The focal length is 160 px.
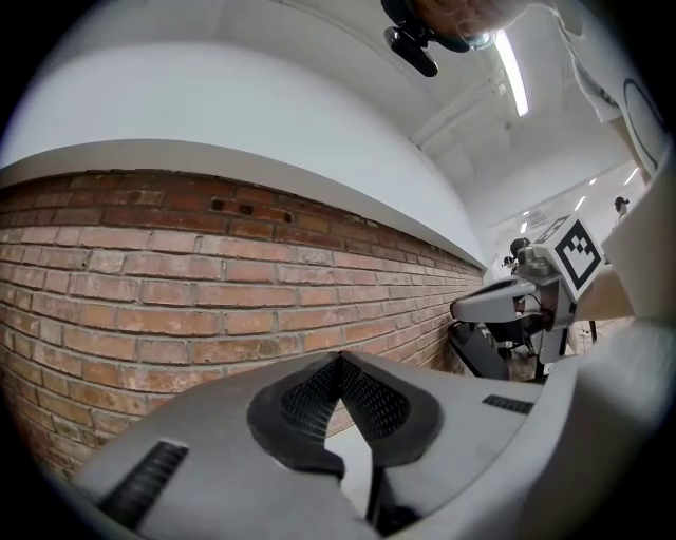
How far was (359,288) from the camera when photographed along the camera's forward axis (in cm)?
52.4

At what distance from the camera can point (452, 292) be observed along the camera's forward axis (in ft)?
3.37

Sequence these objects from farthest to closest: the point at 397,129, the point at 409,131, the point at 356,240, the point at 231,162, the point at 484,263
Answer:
the point at 484,263 → the point at 409,131 → the point at 397,129 → the point at 356,240 → the point at 231,162

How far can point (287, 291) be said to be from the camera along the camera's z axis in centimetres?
38.5

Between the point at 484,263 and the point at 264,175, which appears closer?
the point at 264,175

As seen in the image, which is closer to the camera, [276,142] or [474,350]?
[276,142]

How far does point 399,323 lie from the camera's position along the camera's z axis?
23.08 inches

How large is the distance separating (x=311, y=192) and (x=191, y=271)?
1.217ft

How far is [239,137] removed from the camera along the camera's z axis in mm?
269

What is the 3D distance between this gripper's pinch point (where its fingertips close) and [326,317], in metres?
0.33

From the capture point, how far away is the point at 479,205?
220.1 cm

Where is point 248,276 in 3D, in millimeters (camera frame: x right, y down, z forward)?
(-210, 16, 342)

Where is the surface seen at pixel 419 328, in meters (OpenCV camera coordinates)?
(0.373, 0.270, 0.657)

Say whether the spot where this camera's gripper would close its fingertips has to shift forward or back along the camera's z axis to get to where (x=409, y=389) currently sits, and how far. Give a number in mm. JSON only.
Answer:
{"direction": "back", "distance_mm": 57}

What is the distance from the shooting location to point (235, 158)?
28.0 centimetres

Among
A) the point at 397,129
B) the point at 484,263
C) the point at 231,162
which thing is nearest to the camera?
the point at 231,162

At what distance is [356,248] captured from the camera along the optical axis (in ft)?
1.88

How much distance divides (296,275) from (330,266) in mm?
115

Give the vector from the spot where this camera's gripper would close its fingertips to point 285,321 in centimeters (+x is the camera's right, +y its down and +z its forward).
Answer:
(-13.4, 7.0, 25.0)

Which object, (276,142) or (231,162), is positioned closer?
(231,162)

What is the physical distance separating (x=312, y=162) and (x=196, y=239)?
34.6 centimetres

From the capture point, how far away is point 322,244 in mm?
494

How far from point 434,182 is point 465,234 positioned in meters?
0.62

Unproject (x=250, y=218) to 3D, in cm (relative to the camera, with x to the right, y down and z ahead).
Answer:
(-23.5, -13.8, 38.4)

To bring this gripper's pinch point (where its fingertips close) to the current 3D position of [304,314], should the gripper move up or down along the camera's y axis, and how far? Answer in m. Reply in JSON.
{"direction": "down", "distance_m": 0.062}

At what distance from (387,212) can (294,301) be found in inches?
17.90

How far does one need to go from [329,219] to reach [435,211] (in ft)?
2.55
